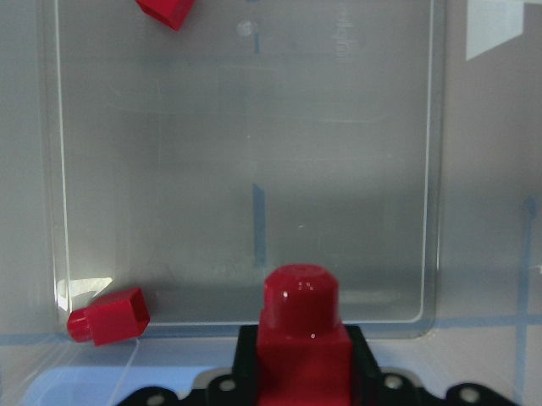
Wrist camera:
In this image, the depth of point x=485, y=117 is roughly 0.333 m.
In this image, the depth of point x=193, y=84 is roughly 0.318 m.
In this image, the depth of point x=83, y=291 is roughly 0.331 m.
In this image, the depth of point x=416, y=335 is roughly 0.347 m.
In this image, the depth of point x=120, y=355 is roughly 0.320 m.
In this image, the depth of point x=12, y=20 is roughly 0.308 m.
